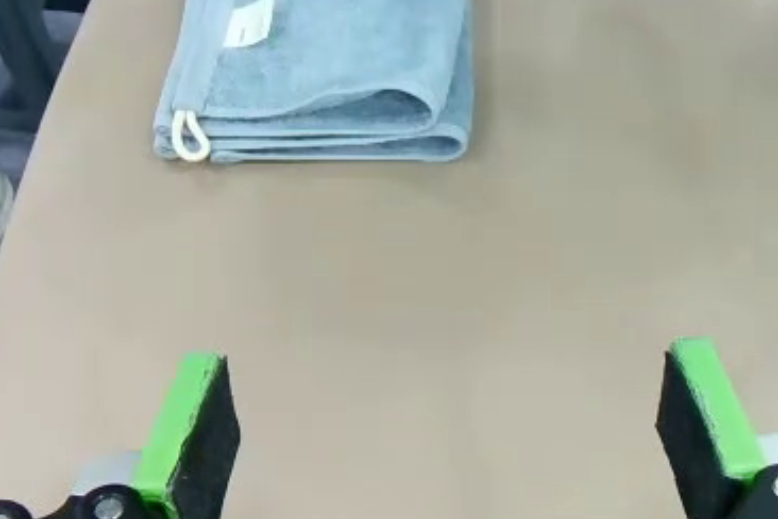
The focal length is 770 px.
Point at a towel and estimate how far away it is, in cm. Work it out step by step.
Location: (317, 54)
Opposite edges: (177, 48), (470, 48)
Apparent size = 470 - 177 = 293 px
Actual size: about 18.8 cm
Distance = focal length * actual size / apparent size = 770 * 18.8 / 293 = 49.4 cm
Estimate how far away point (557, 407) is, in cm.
36.4
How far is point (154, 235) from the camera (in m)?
0.401
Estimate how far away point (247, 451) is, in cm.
33.9
